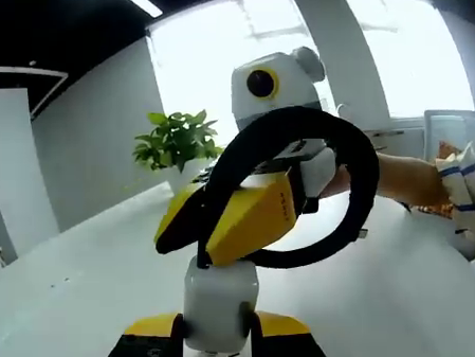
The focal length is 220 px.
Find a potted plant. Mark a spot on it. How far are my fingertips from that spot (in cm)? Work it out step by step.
Where the fingertips would meet: at (206, 297), depth ≈ 12.4 cm
Potted plant: at (178, 147), depth ≈ 79.4 cm
Ahead = object depth - fingertip depth = 79.4 - 12.4 = 67.0 cm
Right of the fingertips ≈ -11.6 cm
Down from the fingertips ≈ -28.1 cm
Total distance = √(ahead² + right² + down²) = √(67.0² + (-11.6)² + (-28.1)²) = 73.6 cm
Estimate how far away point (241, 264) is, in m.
0.107
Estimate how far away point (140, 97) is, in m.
2.181
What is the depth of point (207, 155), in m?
0.878
